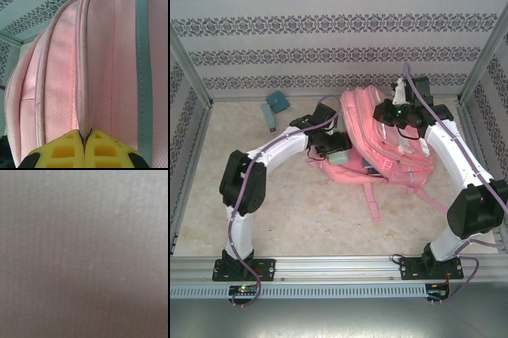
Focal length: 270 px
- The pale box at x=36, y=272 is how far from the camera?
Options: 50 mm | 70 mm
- 50 mm
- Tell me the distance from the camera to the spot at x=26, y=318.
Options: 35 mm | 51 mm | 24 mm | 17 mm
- 51 mm
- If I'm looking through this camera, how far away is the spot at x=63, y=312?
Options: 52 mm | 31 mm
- 52 mm
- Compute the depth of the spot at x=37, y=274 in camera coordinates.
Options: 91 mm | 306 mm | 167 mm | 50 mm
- 50 mm
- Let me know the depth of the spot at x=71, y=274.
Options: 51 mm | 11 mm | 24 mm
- 51 mm
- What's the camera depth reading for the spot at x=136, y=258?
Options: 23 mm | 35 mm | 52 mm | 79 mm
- 52 mm
